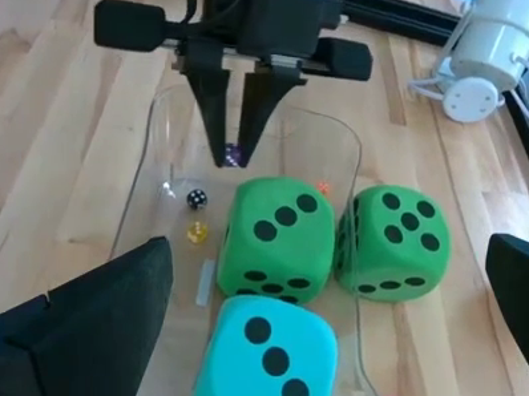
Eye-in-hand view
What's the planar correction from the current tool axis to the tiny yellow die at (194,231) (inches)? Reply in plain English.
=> In the tool frame, pointing the fingers straight at the tiny yellow die at (194,231) calls for a shift of 4.1 in left and 4.5 in down.
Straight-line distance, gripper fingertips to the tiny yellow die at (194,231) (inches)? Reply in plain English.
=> The tiny yellow die at (194,231) is located 11.6 in from the end effector's fingertips.
